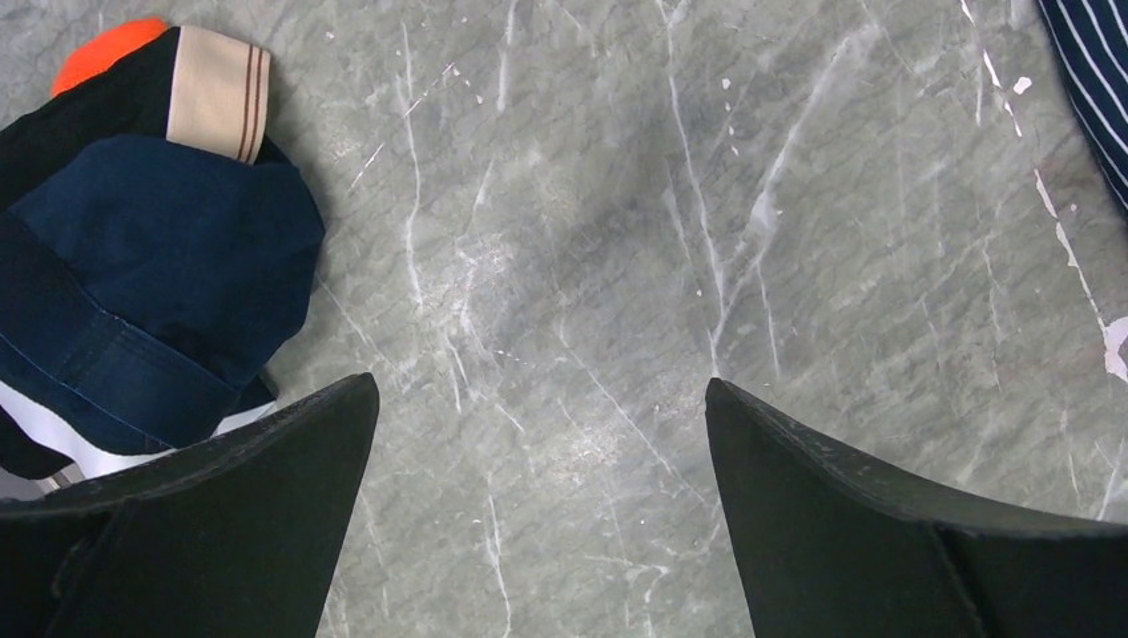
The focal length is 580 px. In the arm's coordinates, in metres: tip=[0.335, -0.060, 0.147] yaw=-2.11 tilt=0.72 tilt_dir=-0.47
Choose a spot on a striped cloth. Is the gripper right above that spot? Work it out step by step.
Striped cloth: pixel (1098, 43)
Spot straight below the gripper: (567, 312)
Offset right in the image ≈ 0.221 m
Offset up in the image ≈ 0.120 m
Image right, in the arm's axes = (cos(yaw), sin(yaw)) = (cos(-2.11), sin(-2.11)) = (-0.513, -0.858)
Image up, in the arm's axes = (-sin(yaw), cos(yaw)) = (0.858, -0.513)
Move = offset right × image right + offset up × image up = 0.221 × (-0.513, -0.858) + 0.120 × (0.858, -0.513) = (-0.010, -0.251) m
Target = tip + move = (0.335, -0.060) + (-0.010, -0.251) = (0.325, -0.311) m
Length of the move = √((-0.010)² + (-0.251)²) = 0.251 m
Lined up (within 0.02 m)? 0.251 ≥ 0.02, so no
